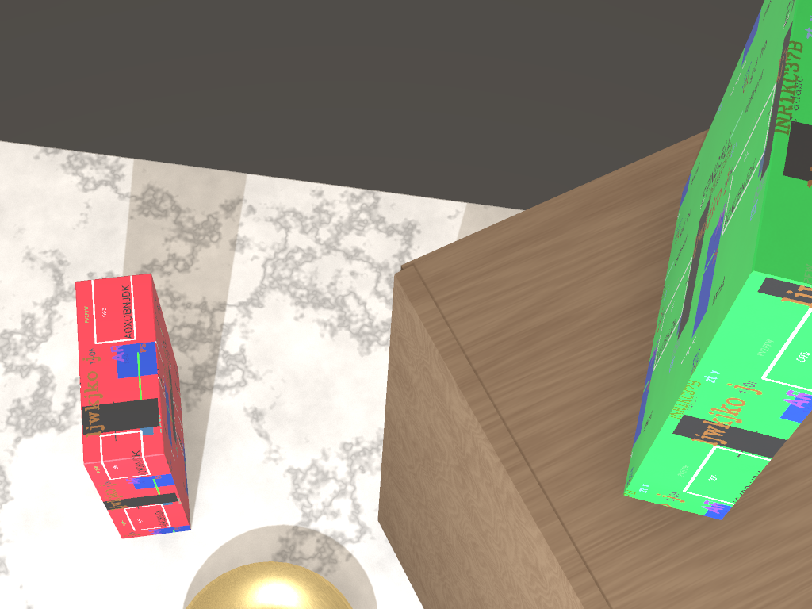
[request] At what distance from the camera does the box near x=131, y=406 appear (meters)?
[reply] 1.109 m
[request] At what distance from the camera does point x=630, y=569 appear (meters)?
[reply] 0.766 m
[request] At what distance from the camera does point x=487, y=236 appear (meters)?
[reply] 0.851 m
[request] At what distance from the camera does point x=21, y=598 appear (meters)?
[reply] 1.249 m
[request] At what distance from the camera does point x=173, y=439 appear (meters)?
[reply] 1.194 m
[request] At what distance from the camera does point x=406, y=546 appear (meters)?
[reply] 1.206 m
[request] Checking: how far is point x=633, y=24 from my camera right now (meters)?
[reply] 2.434 m
